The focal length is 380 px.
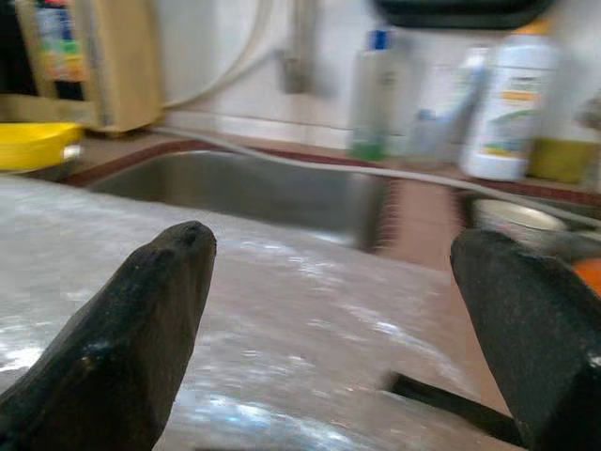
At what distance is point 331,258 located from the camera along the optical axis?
0.286m

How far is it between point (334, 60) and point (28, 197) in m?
0.505

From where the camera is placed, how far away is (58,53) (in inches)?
23.43

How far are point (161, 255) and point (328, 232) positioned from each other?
602 millimetres

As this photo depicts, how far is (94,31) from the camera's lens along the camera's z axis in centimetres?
57.0

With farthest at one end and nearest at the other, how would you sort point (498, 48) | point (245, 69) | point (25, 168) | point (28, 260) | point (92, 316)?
point (245, 69)
point (498, 48)
point (25, 168)
point (28, 260)
point (92, 316)

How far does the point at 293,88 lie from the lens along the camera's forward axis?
621mm

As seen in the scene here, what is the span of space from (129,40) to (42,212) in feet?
1.402

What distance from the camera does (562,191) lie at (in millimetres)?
561

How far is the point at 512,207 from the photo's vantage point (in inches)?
20.68

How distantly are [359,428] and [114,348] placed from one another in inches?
5.88

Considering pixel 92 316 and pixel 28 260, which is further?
pixel 28 260

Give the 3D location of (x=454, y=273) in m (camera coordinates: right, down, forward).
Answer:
(0.044, 0.015, 0.106)

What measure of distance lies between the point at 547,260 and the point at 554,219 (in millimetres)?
520

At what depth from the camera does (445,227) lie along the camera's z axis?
419 millimetres

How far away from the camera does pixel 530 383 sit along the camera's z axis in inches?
2.73

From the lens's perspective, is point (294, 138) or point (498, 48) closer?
point (498, 48)

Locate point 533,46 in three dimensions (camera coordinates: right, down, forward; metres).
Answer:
(0.316, -0.233, 0.498)

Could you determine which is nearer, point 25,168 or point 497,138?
point 25,168

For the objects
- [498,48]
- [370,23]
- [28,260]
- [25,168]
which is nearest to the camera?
[28,260]

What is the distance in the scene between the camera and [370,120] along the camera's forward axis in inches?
23.97

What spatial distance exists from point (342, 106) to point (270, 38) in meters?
0.174

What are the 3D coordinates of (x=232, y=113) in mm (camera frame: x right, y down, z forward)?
(-131, -211, 740)
